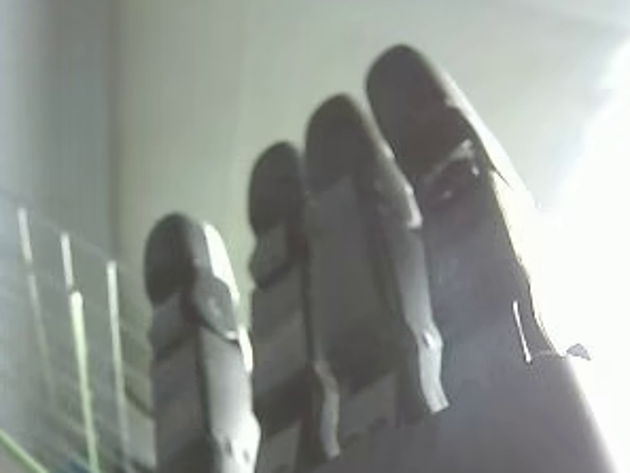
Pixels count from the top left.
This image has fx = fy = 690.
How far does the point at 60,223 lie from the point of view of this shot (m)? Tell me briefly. The point at 60,223 appears at a camera distance of 0.411 m.
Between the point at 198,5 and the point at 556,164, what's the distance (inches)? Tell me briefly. The point at 556,164 lies at a distance from the point at 198,5 of about 8.0 in.
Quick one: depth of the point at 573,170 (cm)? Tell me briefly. The distance from the camera to the point at 573,170 is 35.4 cm.
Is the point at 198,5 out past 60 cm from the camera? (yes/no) No
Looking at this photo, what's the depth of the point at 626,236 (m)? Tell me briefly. From the viewpoint of this photo, the point at 626,236 is 0.360 m away.
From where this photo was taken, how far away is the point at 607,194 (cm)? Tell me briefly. From the lens, the point at 607,194 is about 35.4 cm away.
